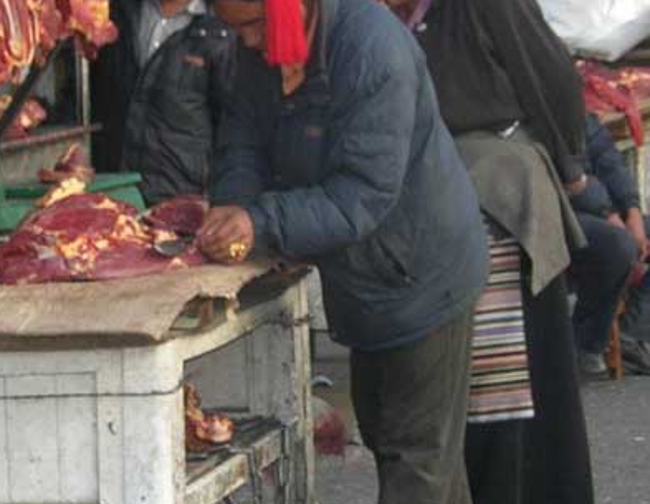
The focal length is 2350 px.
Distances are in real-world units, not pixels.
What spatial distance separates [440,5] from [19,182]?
201 cm

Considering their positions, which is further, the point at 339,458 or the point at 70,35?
the point at 339,458

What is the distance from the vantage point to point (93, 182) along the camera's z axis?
657 cm

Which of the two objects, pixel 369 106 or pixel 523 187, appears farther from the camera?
pixel 523 187

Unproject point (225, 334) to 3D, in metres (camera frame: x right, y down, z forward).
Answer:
(-0.23, 0.19, 5.40)

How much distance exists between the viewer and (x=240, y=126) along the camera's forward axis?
5.63 m

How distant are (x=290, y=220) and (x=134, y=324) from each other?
64 cm

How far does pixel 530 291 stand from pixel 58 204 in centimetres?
142

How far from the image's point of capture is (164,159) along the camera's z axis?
7.58 metres

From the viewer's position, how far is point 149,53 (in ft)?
25.9

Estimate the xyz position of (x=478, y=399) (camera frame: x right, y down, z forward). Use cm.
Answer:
(41, 39, 627)

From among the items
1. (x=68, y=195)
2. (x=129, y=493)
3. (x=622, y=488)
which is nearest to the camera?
(x=129, y=493)

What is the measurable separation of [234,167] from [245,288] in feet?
1.07

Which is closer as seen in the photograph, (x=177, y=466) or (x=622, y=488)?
(x=177, y=466)

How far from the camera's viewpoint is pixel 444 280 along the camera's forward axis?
5.57 metres

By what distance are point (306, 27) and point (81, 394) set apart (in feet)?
3.57

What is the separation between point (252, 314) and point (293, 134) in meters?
0.46

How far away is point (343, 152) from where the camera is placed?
17.4ft

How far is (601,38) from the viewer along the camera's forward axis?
12.4m

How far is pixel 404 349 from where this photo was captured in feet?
18.3

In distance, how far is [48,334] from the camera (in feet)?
15.7

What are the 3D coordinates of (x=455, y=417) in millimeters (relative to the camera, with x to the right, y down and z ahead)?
(316, 399, 5709)

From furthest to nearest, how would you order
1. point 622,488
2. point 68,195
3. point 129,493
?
1. point 622,488
2. point 68,195
3. point 129,493
